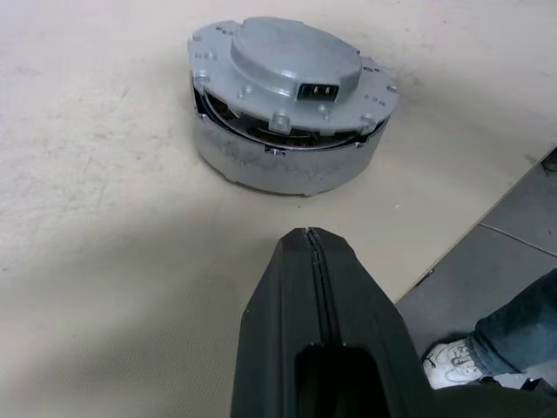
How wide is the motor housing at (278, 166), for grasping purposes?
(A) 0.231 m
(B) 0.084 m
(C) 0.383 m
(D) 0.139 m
B
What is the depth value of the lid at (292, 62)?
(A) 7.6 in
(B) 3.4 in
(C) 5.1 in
C
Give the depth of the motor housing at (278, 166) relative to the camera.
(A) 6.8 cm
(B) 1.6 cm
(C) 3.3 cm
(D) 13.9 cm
D
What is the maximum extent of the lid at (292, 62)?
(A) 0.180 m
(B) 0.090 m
B
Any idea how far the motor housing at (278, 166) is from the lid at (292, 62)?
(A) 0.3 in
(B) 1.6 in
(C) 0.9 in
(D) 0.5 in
B
